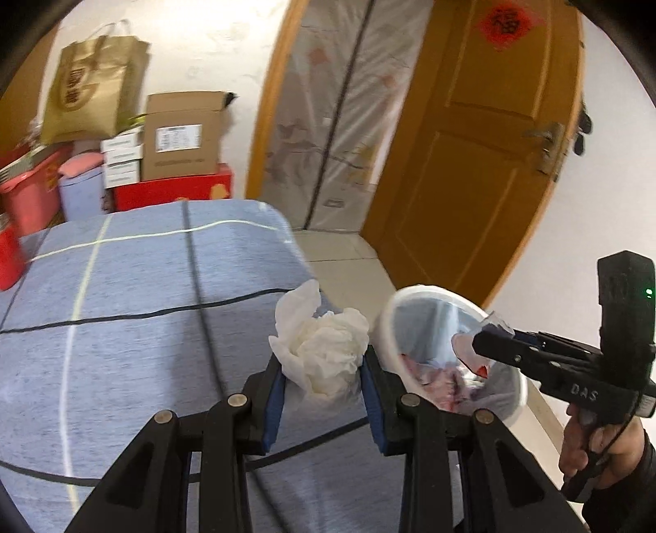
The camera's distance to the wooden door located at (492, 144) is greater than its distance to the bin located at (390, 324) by 0.36 meters.
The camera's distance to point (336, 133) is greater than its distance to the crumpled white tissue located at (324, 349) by 1.07 meters.
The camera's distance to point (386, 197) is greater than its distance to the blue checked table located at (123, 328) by 1.21 meters.
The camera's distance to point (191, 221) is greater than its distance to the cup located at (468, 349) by 0.18 meters.
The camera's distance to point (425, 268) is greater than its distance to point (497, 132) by 0.46 meters.
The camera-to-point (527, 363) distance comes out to 0.12 meters.
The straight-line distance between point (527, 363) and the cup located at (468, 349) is 0.06 meters.
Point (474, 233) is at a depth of 0.78 meters.
